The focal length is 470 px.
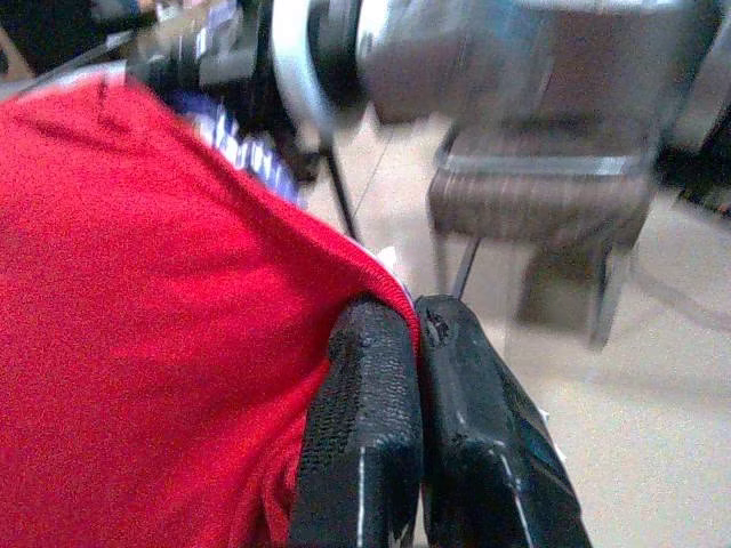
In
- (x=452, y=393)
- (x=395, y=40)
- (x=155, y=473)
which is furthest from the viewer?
(x=395, y=40)

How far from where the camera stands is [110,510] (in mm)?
87

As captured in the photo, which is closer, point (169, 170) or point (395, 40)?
point (169, 170)

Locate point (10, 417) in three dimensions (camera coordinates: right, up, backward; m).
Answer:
(-0.069, -0.027, -0.089)

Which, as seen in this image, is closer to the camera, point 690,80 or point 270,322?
point 270,322

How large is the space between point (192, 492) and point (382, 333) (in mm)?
53

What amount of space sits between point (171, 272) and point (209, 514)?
1.94 inches

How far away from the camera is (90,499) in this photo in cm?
8.7

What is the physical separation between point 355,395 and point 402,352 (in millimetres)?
11

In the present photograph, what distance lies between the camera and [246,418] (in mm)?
96

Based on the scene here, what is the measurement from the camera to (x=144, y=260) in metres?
0.097

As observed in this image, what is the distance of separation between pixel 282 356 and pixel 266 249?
2.3cm

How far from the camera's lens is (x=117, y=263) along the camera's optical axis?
3.81 inches

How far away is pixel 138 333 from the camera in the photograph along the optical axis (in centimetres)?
9.3

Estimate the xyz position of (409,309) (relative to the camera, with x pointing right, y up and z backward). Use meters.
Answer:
(0.007, -0.006, -0.079)

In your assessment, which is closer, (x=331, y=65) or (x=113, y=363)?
(x=113, y=363)

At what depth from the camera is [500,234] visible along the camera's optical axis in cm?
96.9

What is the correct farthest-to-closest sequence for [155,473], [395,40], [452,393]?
[395,40], [155,473], [452,393]

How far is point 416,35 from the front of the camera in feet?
0.513

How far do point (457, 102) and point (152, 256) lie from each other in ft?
0.400

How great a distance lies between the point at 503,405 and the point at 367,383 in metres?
0.019

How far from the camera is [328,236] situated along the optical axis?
85mm

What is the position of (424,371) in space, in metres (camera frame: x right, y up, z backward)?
(0.009, -0.015, -0.071)
